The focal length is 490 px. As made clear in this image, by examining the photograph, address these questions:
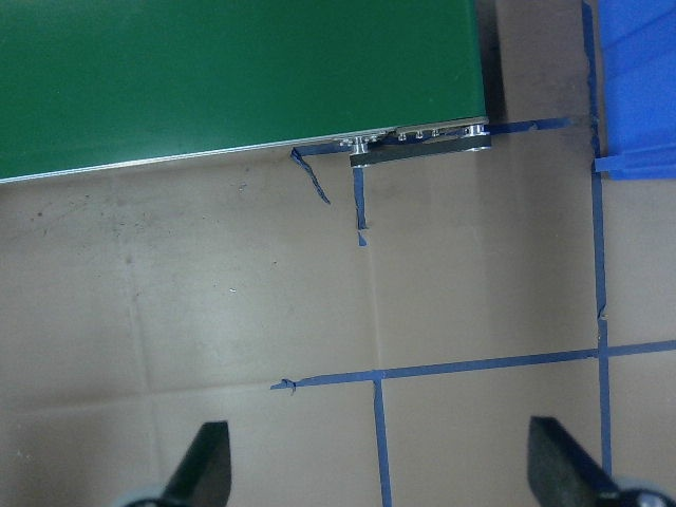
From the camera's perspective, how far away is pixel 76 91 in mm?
424

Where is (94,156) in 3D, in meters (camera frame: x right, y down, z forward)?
(-0.214, -0.084, 0.427)

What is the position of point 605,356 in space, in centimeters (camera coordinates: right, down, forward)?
(28.0, 10.9, 51.8)

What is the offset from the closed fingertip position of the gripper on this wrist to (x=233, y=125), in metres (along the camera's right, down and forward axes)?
(-0.103, -0.168, 0.263)

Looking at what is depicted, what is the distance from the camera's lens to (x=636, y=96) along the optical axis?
0.431m

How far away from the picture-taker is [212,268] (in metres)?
0.512

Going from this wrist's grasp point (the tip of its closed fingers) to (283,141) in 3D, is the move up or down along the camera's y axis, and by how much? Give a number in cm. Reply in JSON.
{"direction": "up", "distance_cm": 15.5}

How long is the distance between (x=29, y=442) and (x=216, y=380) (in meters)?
0.221

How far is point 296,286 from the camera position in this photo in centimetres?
51.3

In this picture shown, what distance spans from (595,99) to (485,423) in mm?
351

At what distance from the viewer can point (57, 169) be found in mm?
429

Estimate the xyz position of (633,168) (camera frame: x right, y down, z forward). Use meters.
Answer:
(0.257, -0.075, 0.429)

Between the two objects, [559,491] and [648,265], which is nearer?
[559,491]

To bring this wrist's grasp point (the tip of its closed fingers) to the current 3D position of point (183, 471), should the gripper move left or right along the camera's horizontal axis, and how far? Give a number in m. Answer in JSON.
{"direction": "left", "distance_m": 0.049}

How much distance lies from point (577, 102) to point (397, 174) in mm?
191

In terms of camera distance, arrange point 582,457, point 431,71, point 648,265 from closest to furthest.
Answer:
point 582,457 < point 431,71 < point 648,265

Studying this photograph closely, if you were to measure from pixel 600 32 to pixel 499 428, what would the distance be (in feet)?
1.362

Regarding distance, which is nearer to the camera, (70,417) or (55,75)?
(55,75)

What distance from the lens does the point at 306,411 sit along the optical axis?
0.528m

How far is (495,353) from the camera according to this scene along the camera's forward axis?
519 millimetres

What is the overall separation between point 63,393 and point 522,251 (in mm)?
510

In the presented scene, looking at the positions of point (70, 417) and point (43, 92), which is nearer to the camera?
point (43, 92)

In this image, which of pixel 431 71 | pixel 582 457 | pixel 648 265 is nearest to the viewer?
pixel 582 457

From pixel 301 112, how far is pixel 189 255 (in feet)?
0.640

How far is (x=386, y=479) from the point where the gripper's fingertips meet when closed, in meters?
0.422

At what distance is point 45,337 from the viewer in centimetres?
52.2

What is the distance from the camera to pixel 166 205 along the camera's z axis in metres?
0.504
